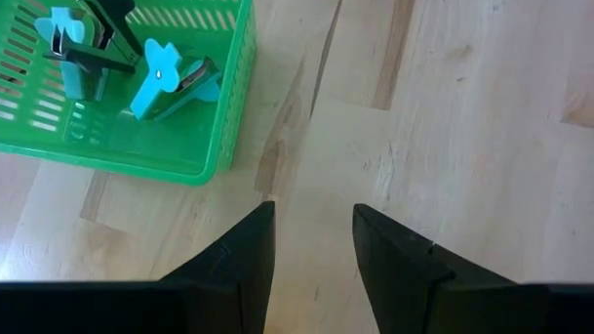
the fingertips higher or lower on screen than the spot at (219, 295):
Higher
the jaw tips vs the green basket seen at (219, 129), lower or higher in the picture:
Lower
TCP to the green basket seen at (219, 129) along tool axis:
40 mm
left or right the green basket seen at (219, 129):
Left
